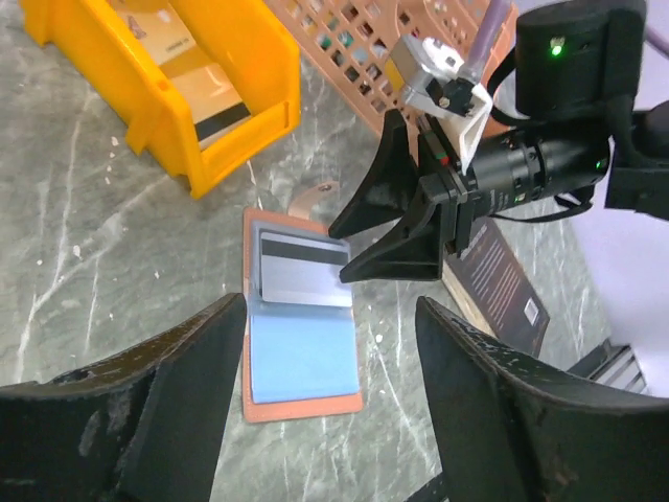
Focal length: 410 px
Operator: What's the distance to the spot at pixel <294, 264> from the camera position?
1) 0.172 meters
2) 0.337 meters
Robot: 2
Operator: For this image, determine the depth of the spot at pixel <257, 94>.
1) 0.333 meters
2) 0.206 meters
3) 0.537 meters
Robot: 1
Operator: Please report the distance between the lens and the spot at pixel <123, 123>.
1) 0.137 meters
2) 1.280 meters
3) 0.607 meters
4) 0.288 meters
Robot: 4
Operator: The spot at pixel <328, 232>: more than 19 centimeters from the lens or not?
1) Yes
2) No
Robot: 1
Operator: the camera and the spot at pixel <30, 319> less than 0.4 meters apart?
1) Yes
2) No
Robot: 1
